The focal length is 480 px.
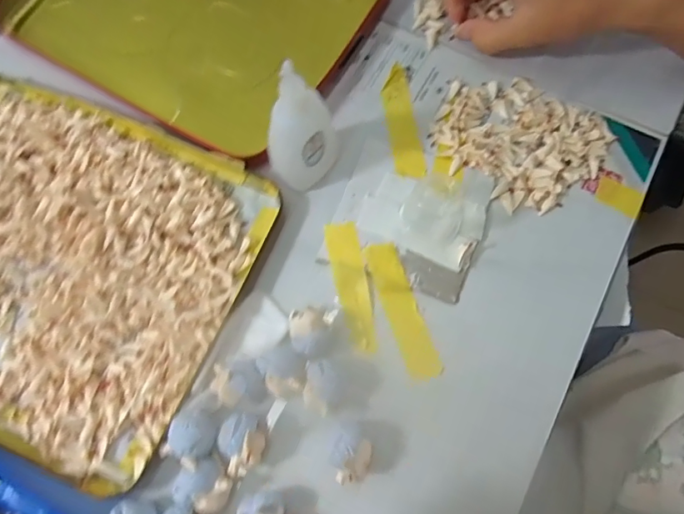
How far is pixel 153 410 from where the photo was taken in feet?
0.863

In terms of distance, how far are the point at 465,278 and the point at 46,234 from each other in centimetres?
25.9

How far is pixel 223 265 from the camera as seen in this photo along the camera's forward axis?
290 mm

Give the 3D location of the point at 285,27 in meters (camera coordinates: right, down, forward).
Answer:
(-0.042, -0.171, 0.361)

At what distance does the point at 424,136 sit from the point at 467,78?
59mm

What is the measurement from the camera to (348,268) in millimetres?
290

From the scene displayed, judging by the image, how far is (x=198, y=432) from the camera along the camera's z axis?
0.249 m

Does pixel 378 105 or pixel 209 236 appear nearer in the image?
pixel 209 236

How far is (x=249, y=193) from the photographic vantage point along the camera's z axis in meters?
0.312

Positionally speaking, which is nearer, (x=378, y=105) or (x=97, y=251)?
(x=97, y=251)

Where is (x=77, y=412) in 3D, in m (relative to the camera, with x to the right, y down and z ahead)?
(-0.142, 0.083, 0.258)

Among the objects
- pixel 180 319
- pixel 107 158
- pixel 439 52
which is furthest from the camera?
pixel 439 52

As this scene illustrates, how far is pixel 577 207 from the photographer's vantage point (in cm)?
30.7

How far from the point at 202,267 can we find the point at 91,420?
101 mm

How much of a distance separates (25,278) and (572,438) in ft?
1.233

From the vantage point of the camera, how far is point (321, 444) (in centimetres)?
27.3

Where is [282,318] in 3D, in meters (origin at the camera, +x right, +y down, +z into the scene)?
(-0.035, 0.036, 0.285)

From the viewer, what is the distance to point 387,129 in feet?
1.066

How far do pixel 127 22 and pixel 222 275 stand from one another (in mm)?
221

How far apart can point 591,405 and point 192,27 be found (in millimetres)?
403

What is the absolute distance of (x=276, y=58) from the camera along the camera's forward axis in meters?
0.351

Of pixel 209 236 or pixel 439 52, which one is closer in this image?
pixel 209 236

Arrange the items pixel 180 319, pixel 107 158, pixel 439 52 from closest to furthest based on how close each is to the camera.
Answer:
pixel 180 319 → pixel 107 158 → pixel 439 52
